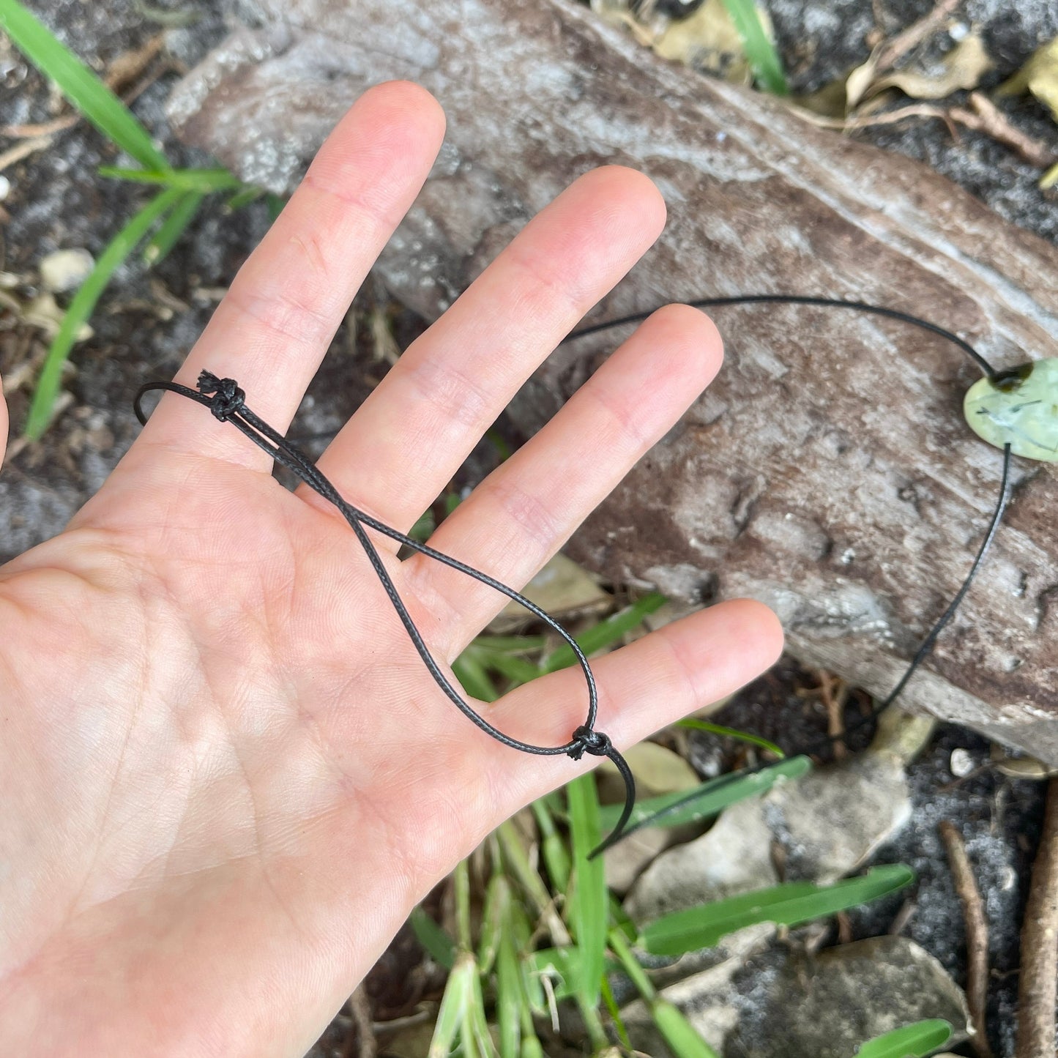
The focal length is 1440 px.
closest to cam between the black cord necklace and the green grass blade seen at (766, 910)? the black cord necklace
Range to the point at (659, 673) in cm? roughly 35.8 cm
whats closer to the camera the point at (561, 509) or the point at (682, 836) the point at (561, 509)
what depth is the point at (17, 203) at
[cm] roughly 45.3 cm
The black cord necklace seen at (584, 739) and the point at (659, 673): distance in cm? roughly 3.0 cm
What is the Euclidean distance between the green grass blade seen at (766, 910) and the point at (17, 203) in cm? roughly 31.1 cm
